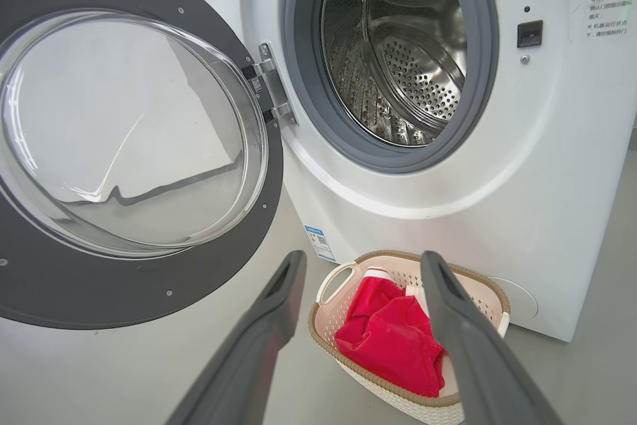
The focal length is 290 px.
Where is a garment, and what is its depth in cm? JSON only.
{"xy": [384, 335], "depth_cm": 43.0}
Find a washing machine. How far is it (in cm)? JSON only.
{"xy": [434, 113], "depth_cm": 71.4}
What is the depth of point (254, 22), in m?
0.469
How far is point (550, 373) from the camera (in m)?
0.435
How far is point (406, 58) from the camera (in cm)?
66.2
